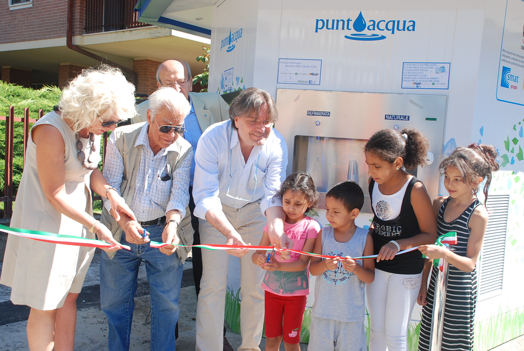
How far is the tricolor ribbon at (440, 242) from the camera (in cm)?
242.2
